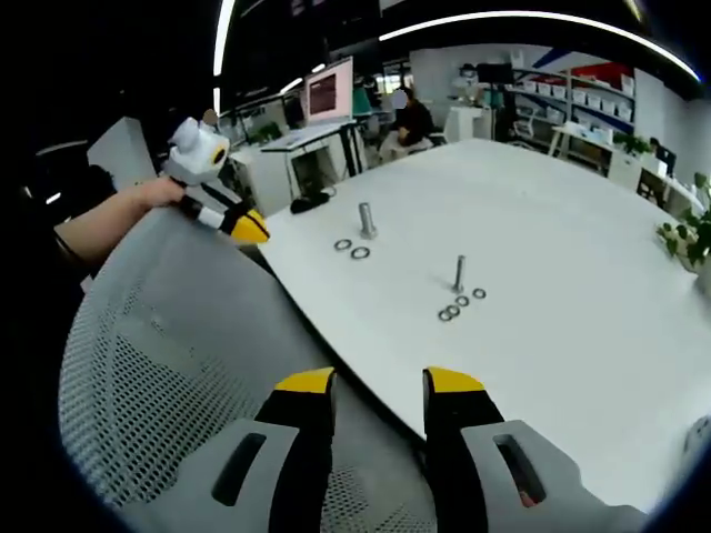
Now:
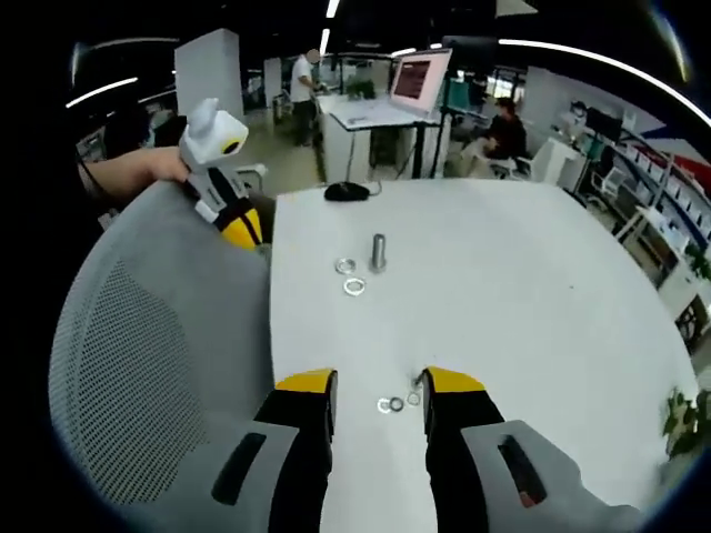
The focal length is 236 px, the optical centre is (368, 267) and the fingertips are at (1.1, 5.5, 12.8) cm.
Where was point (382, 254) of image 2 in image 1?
[371, 222]
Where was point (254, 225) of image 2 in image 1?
[260, 221]
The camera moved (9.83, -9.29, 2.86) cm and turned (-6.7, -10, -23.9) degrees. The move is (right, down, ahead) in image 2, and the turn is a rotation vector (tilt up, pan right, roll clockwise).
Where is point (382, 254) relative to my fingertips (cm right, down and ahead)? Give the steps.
Same point in image 1: (371, 222)
Lens distortion: small
With the camera's turn undone = (371, 222) rotated by (6.7, 10, 23.9) degrees = (437, 206)
Parallax in x = 437 - 382 = 55 px
Pixels from centre = 437 - 368 = 69 px
Depth = (focal length * move right - pixels from centre * move ahead) / parallax = (236 * 9.83 - 69 * 2.86) / 55 = (2319.88 - 197.34) / 55 = 2122.54 / 55 = 38.6 cm
Right of the camera = (x - centre x) * depth / focal length = (382 - 368) * 38.6 / 236 = 2.3 cm
Down from the camera = (y - centre y) * depth / focal length = (254 - 267) * 38.6 / 236 = -2.1 cm
From the fingertips = (right, down, depth) - fingertips = (2.3, -2.1, 38.6) - (1.1, 5.5, 12.8) = (1.2, -7.6, 25.8) cm
Between the fingers? no
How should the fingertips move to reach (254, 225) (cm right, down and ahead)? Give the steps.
Same point in image 1: (260, 221)
Lens distortion: small
With the camera's turn undone = (260, 221) rotated by (6.7, 10, 23.9) degrees = (335, 164)
Parallax in x = 335 - 254 = 81 px
Pixels from centre = 335 - 368 = -33 px
Depth = (focal length * move right - pixels from centre * move ahead) / parallax = (236 * 9.83 - (-33) * 2.86) / 81 = (2319.88 - (-94.38)) / 81 = 2414.26 / 81 = 29.8 cm
Right of the camera ~ -15.8 cm
Down from the camera ~ -5.8 cm
From the fingertips = (right, down, depth) - fingertips = (-15.8, -5.8, 29.8) - (1.1, 5.5, 12.8) = (-16.9, -11.3, 17.0) cm
Between the fingers? no
